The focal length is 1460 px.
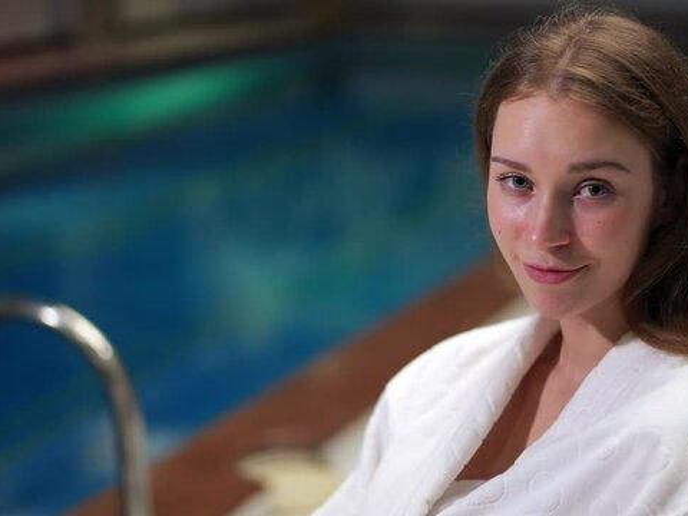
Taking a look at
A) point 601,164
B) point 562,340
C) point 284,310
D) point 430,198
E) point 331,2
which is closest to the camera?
point 601,164

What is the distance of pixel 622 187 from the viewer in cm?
121

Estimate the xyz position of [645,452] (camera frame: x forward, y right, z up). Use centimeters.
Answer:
(113, 23, -15)

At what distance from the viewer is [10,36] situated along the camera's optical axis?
32.0 ft

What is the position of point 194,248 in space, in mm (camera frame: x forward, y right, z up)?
(6436, -656, 41)

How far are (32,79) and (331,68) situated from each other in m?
3.17

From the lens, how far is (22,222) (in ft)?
22.5

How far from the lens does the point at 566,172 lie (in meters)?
1.20

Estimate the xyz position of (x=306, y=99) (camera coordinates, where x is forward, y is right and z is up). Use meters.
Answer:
(10.58, -0.27, 1.14)

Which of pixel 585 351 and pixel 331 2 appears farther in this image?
pixel 331 2

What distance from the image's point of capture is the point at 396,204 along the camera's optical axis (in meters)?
7.29

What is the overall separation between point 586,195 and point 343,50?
11.6 meters

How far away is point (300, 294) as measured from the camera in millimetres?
5726

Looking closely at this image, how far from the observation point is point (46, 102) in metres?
9.22

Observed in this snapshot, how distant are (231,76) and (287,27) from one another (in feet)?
6.96

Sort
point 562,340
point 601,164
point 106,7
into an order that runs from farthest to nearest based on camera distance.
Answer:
1. point 106,7
2. point 562,340
3. point 601,164

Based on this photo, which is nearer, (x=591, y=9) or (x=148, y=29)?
(x=591, y=9)

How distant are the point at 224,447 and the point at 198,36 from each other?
8.54 meters

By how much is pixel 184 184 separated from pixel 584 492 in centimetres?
674

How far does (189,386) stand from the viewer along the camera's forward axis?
478 cm

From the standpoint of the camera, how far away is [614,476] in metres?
1.15

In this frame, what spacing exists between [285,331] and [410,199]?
227 centimetres

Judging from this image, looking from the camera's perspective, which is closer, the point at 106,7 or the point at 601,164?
the point at 601,164
